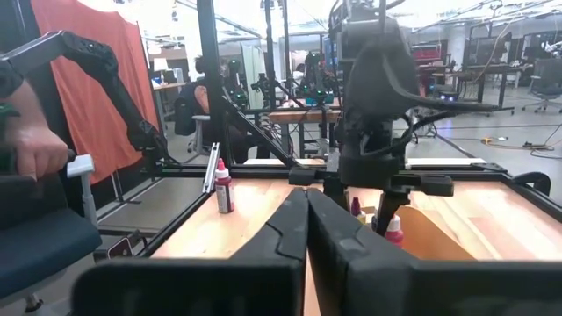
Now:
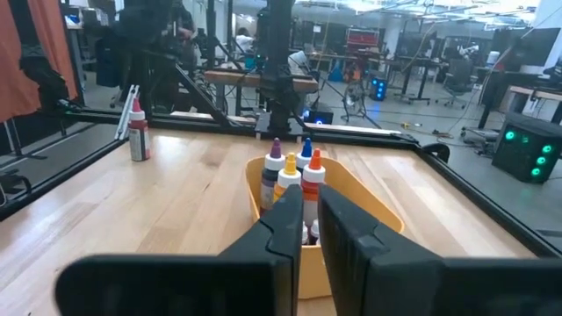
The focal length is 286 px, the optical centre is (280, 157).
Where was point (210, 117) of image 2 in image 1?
[281, 163]
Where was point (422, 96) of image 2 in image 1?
[504, 106]
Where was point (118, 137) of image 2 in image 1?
[205, 190]
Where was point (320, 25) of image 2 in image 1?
hidden
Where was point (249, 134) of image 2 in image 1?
[321, 178]
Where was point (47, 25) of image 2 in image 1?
[140, 90]
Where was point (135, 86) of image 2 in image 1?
[216, 143]
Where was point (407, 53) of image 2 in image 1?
[478, 61]
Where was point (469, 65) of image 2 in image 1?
[560, 63]
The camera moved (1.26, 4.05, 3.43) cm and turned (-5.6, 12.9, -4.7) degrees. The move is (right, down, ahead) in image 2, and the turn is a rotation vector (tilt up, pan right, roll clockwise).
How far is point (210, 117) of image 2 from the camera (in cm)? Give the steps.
Match in image 1: (281, 163)
Lens distortion: small
With the camera's turn undone = (281, 163) rotated by (5.6, -12.9, 4.7) degrees = (216, 132)
Parallax in y = 132 - 117 = 15 px
Pixels from centre = 132 - 157 = -25 px
Depth = (focal length * move down - pixels from centre * move ahead) / parallax = (286 * 4.05 - (-25) * 3.43) / 15 = (1158.3 - (-85.75)) / 15 = 1244.05 / 15 = 82.9 cm
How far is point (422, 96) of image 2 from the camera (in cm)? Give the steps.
Match in image 1: (504, 106)
Lens distortion: small
With the camera's turn undone = (504, 106) rotated by (5.6, -12.9, 4.7) degrees = (421, 99)
Parallax in y = 99 - 96 = 3 px, too small to triangulate
Estimated depth ~ 482.0 cm
